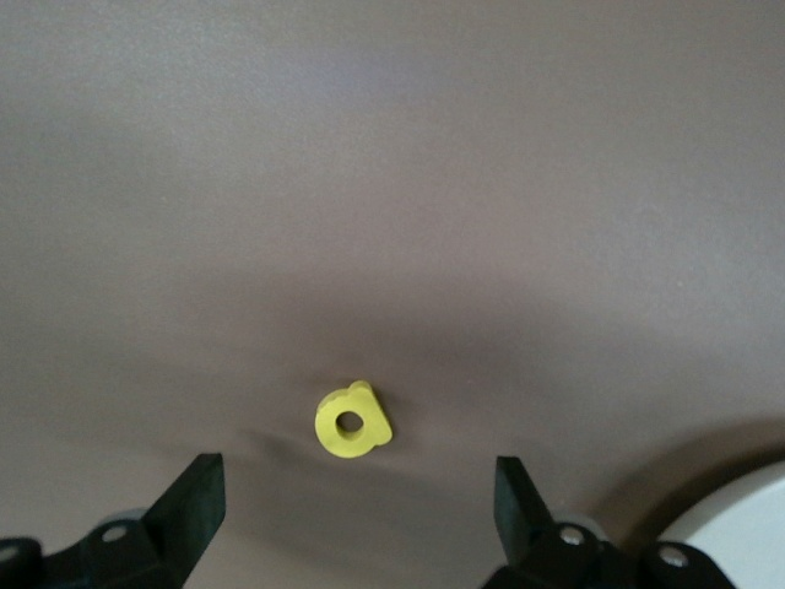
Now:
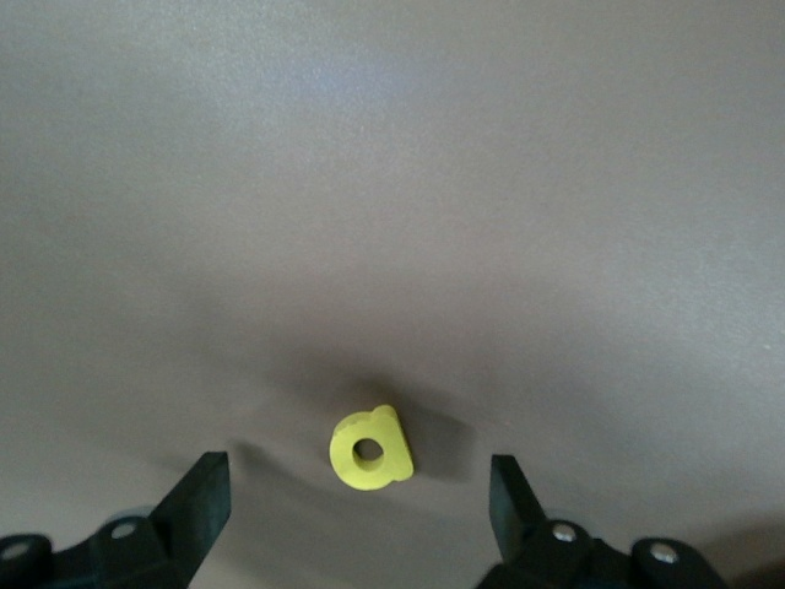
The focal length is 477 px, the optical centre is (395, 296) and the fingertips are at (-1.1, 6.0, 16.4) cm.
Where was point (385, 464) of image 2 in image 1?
[366, 432]
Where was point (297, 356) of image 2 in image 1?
[277, 347]
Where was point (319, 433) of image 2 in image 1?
[304, 412]
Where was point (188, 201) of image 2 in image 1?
[156, 222]
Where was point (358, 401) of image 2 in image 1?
[337, 380]
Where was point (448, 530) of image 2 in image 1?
[429, 487]
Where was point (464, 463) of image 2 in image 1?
[436, 423]
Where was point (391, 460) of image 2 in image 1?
[371, 428]
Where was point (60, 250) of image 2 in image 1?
[43, 281]
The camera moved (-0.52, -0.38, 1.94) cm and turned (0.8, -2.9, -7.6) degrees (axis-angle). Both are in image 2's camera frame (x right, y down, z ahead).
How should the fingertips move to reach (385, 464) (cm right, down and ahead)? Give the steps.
In image 1: (366, 432)
Lens distortion: small
Corrected for the turn = (366, 432) rotated by (-0.8, 2.9, 7.6) degrees = (372, 435)
Parallax in y = 435 − 464 = -29 px
Pixels from centre = 435 − 296 = 139 px
Depth = (focal length × move down − pixels from centre × move ahead) / parallax = (477 × (-0.38) − 139 × 1.94) / (-29) = (-181.26 − 269.66) / (-29) = -450.92 / (-29) = 15.5 cm
Right of the camera = (x − centre x) × depth / focal length = (385 − 395) × 15.5 / 477 = -0.3 cm
Down from the camera = (y − centre y) × depth / focal length = (464 − 296) × 15.5 / 477 = 5.5 cm
From the fingertips = (right, down, depth) − fingertips = (-0.3, 5.5, 15.5) − (-1.1, 6.0, 16.4) = (0.8, -0.5, -0.9) cm
Between the fingers? yes
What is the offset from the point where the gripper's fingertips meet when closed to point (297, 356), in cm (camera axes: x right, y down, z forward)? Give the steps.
In image 1: (277, 347)
Lens distortion: small
Corrected for the turn = (277, 347) rotated by (-0.8, 2.9, 7.6) degrees = (296, 339)
Parallax in y = 339 − 356 = -17 px
Pixels from centre = 339 − 296 = 43 px
Depth = (focal length × move down − pixels from centre × move ahead) / parallax = (477 × (-0.38) − 43 × 1.94) / (-17) = (-181.26 − 83.42) / (-17) = -264.68 / (-17) = 15.6 cm
Right of the camera = (x − centre x) × depth / focal length = (297 − 395) × 15.6 / 477 = -3.2 cm
Down from the camera = (y − centre y) × depth / focal length = (356 − 296) × 15.6 / 477 = 2.0 cm
From the fingertips = (right, down, depth) − fingertips = (-3.2, 2.0, 15.6) − (-1.1, 6.0, 16.4) = (-2.1, -4.0, -0.8) cm
Between the fingers? no
